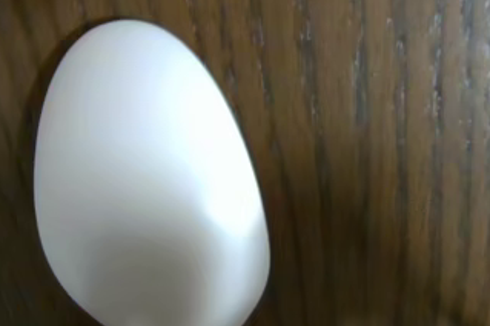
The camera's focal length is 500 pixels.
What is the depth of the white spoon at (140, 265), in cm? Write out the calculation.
True size ≈ 3.5 cm
Edges: (60, 281), (266, 240)
Apparent size = √((266 - 60)² + (281 - 240)²) = 210 px
Distance = focal length × true size / apparent size = 500 × 3.5 / 210 = 8.3 cm
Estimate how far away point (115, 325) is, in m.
0.087
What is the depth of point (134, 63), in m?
0.067
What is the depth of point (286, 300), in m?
0.087
